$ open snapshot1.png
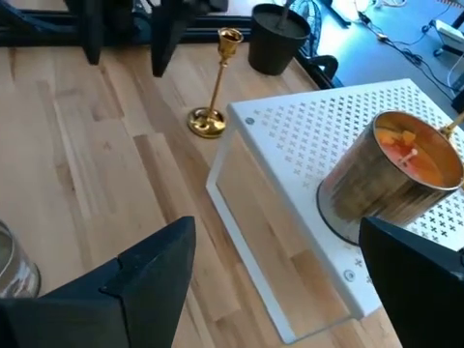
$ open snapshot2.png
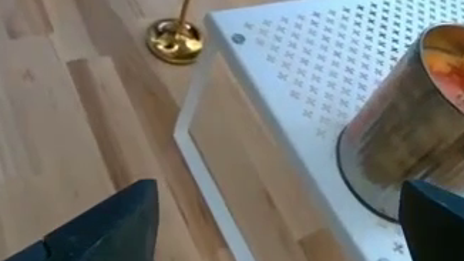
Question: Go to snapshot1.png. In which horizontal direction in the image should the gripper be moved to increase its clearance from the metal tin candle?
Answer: left

